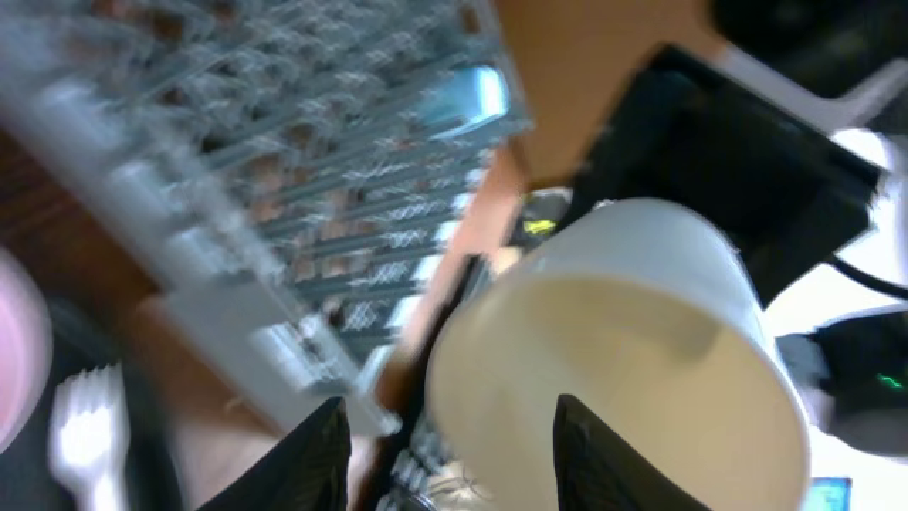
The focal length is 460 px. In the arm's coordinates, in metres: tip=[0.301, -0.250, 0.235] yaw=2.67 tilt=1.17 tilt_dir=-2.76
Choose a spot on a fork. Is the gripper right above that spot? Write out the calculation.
Fork: pixel (90, 420)
Spot straight below the gripper: (28, 406)
Offset right in the image: about 0.026 m
Offset up in the image: about -0.007 m
Image right, in the arm's axes = (cos(yaw), sin(yaw)) = (cos(2.67), sin(2.67)) = (-0.891, 0.454)
Image up, in the arm's axes = (-sin(yaw), cos(yaw)) = (-0.454, -0.891)
Move = offset right * image right + offset up * image up = 0.026 * (-0.891, 0.454) + (-0.007) * (-0.454, -0.891) = (-0.020, 0.018) m
Goal = tip + move = (0.301, -0.250) + (-0.020, 0.018) = (0.281, -0.232) m
Distance to move = sqrt((-0.020)^2 + 0.018^2) = 0.027 m
Lined up (within 0.02 m)? 0.027 >= 0.02, so no
